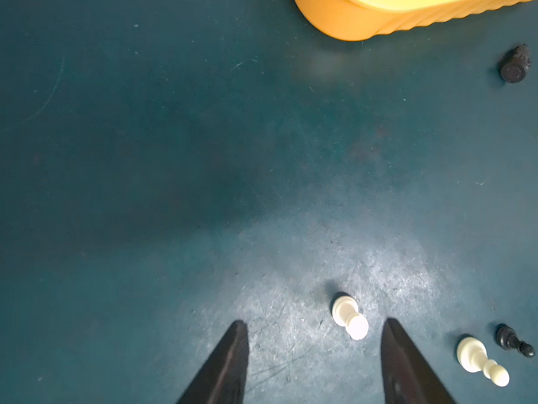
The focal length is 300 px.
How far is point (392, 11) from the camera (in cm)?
14.0
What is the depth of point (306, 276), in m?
0.19
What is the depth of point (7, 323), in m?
0.15
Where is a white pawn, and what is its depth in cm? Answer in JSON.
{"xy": [348, 315], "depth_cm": 18.6}
